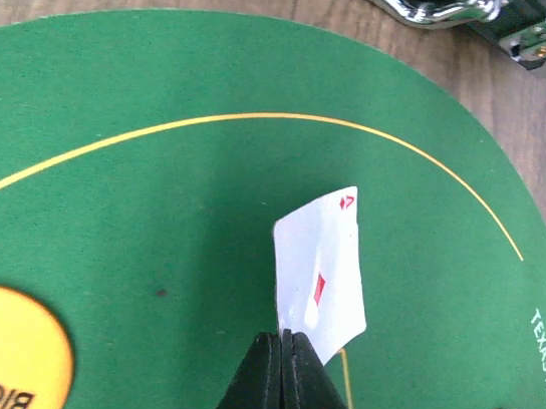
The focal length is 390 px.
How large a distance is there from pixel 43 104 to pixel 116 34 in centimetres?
3.0

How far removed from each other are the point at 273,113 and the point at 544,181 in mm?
211

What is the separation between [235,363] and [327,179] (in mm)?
78

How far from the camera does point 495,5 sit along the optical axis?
16.2 centimetres

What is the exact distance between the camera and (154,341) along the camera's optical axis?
0.120 metres

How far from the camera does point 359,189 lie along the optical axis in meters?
0.167

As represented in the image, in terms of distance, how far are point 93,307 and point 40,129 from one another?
0.052 metres

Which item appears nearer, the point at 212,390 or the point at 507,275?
the point at 212,390

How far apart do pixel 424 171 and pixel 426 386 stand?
0.342 feet

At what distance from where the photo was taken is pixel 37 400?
101 mm

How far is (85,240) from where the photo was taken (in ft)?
0.365

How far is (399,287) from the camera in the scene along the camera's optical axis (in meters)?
0.178

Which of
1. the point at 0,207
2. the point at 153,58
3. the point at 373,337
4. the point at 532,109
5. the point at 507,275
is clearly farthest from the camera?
the point at 532,109

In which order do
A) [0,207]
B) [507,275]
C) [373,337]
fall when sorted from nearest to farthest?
1. [0,207]
2. [373,337]
3. [507,275]

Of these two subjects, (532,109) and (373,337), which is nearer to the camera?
(373,337)

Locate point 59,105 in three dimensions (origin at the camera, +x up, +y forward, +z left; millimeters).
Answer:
(27, 109, 59)

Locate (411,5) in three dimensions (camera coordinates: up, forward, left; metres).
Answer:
(0.090, 0.177, -0.062)

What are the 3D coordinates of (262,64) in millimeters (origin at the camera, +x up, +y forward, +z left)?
(51, 144, 4)

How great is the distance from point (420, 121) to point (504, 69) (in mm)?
90

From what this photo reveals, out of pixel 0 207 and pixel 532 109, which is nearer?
pixel 0 207

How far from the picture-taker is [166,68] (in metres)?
0.125

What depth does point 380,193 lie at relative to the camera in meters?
0.173

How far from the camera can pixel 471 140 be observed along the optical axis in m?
0.210
